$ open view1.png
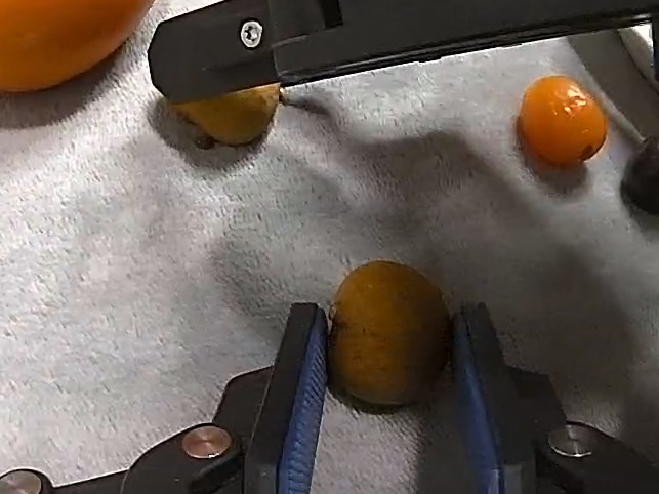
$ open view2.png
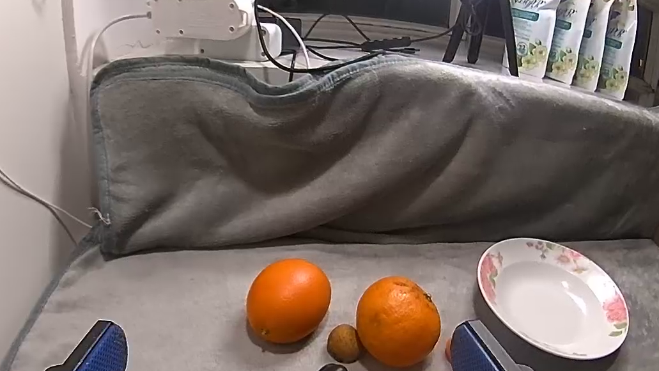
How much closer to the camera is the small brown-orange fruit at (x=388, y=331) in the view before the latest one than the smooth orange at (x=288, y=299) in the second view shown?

183 mm

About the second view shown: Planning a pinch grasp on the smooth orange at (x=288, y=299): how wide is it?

approximately 68 mm

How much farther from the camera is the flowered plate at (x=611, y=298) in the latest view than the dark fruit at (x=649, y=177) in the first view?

128 mm

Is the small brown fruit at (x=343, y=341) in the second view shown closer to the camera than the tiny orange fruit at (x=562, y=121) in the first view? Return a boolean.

false

